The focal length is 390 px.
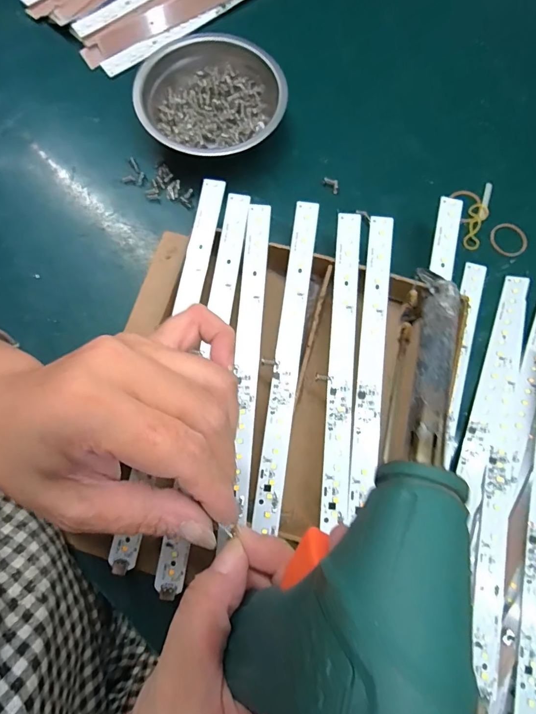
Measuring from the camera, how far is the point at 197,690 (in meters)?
0.135

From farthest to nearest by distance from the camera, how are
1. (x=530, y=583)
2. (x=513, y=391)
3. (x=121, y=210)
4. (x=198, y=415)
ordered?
1. (x=121, y=210)
2. (x=513, y=391)
3. (x=530, y=583)
4. (x=198, y=415)

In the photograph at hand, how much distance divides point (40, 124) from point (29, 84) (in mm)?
49

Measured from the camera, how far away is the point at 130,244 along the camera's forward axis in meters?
0.340

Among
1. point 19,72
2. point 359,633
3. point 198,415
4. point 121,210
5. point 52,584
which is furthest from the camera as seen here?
point 19,72

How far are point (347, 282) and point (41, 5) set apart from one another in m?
0.430

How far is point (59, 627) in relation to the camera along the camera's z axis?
21.3cm

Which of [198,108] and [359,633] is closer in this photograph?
[359,633]

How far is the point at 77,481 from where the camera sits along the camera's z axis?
15.0 cm

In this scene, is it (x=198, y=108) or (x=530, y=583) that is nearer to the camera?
(x=530, y=583)

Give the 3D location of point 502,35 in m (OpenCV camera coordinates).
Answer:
(0.251, -0.345, 0.414)

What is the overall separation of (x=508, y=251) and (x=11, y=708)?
0.443m

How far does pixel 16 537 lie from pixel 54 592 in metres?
0.039

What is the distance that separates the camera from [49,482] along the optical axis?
14.6 centimetres

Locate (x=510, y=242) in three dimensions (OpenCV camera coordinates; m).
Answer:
(0.215, -0.101, 0.342)

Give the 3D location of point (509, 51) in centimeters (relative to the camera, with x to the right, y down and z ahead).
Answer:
(25.5, -32.2, 40.8)

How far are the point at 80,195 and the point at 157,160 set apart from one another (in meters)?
0.076

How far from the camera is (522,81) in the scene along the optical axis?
0.395 metres

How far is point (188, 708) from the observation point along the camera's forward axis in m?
0.134

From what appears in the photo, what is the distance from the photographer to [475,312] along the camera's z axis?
1.057 feet

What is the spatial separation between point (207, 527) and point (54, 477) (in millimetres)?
63

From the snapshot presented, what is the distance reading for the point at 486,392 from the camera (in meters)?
0.303

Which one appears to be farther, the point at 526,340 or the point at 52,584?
the point at 526,340
